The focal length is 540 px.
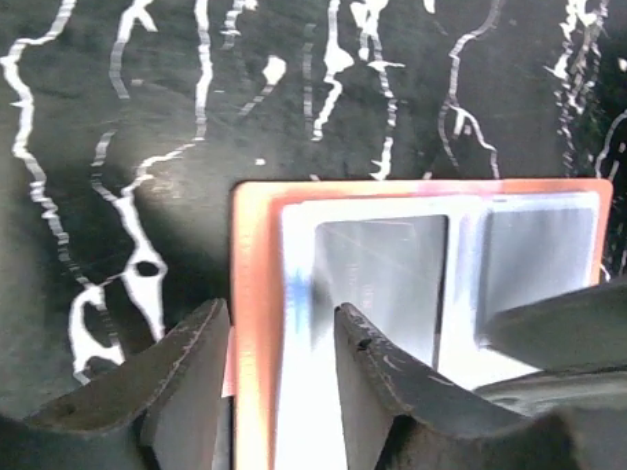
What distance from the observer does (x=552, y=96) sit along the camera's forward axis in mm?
207

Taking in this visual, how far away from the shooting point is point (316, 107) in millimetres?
160

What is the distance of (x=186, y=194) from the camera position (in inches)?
5.73

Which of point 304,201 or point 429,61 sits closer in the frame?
point 304,201

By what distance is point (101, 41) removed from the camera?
5.08 inches

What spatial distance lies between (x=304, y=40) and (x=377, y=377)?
0.333 feet

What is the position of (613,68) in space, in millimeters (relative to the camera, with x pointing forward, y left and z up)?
(221, -120, 67)

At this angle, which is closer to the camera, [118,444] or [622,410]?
[622,410]

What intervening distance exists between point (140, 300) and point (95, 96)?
0.05 meters

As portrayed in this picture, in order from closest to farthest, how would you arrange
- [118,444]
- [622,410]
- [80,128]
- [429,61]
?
[622,410], [118,444], [80,128], [429,61]

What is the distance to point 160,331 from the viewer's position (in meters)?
0.15

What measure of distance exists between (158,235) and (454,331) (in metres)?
0.11

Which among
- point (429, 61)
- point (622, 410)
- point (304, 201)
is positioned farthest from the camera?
point (429, 61)

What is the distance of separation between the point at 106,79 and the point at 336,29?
0.07m

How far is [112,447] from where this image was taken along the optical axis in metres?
0.06

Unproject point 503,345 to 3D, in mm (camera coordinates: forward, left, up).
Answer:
(193, -68, -40)

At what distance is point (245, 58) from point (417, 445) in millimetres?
113

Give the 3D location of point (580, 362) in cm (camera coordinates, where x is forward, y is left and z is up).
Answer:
(18.4, -9.0, -4.3)

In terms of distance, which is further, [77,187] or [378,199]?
[378,199]

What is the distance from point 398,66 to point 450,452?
0.14 m

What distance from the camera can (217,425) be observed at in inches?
6.12

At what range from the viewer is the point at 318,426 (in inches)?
6.67

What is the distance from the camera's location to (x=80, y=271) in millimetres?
135
